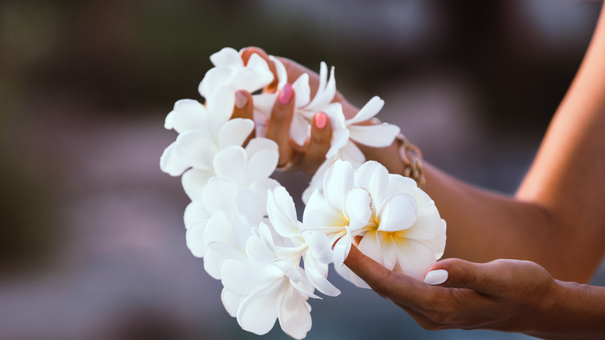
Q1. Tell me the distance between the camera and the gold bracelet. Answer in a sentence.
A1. Relative to the camera, the gold bracelet sits at a depth of 70 cm.

